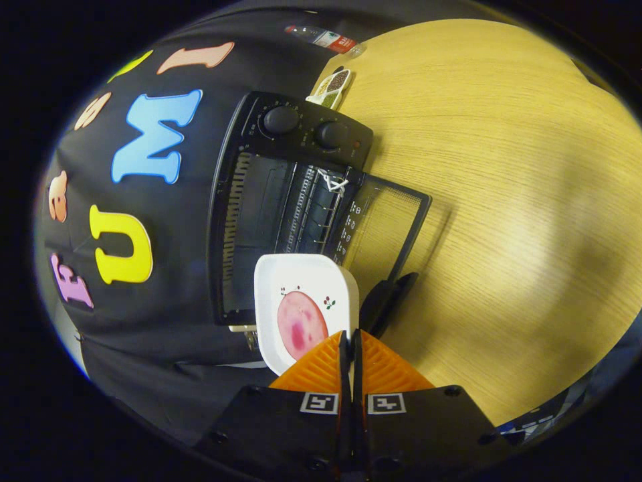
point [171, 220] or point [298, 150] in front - point [298, 150]
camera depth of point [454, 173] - 7 inches
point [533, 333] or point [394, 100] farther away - point [394, 100]
